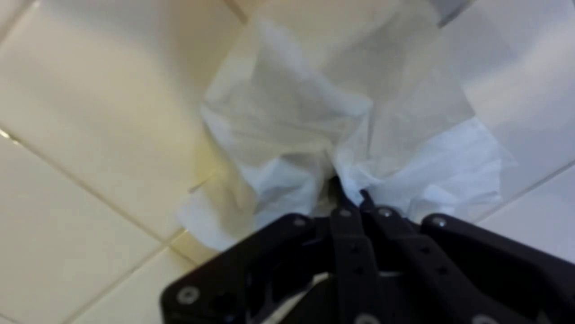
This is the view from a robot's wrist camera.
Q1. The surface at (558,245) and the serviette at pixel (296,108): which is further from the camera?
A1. The surface at (558,245)

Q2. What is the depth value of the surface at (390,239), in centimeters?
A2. 10.7 cm

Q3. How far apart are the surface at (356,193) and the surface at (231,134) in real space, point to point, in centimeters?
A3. 6.1 cm

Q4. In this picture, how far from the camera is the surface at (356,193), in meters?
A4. 0.145 m

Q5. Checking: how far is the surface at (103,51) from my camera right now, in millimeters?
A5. 133 mm

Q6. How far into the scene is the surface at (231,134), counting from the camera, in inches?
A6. 5.7 in

